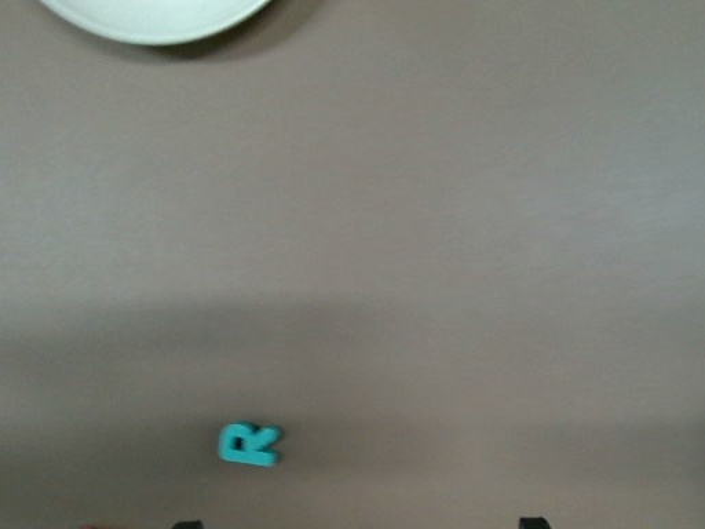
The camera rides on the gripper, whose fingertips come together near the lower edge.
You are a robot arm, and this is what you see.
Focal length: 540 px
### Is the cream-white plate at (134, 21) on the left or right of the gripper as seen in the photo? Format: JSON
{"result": "left"}

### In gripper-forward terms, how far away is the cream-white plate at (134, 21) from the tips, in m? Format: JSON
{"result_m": 0.169}

